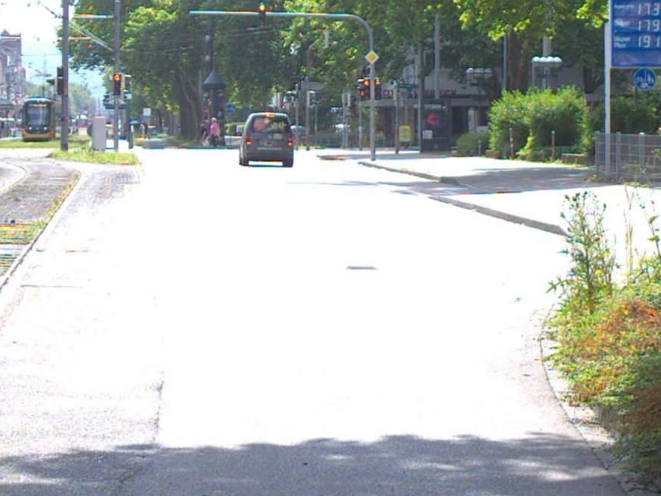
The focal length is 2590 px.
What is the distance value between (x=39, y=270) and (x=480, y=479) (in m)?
14.8

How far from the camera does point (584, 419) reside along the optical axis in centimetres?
1357

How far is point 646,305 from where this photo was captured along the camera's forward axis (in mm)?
15496

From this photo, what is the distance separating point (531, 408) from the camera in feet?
45.6

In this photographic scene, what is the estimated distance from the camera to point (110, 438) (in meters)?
12.3

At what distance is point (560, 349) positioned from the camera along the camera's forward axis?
17.7 metres

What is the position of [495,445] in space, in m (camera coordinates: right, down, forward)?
(0.79, 0.93, 12.41)

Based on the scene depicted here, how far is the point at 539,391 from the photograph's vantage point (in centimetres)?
1486

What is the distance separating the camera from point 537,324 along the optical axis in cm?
2018

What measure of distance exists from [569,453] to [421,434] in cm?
93

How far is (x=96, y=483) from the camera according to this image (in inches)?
432

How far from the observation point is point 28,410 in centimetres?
1340

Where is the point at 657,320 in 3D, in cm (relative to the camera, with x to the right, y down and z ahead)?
(189, 42, 1499)

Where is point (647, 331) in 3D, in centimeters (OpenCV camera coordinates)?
(179, 47, 1473)
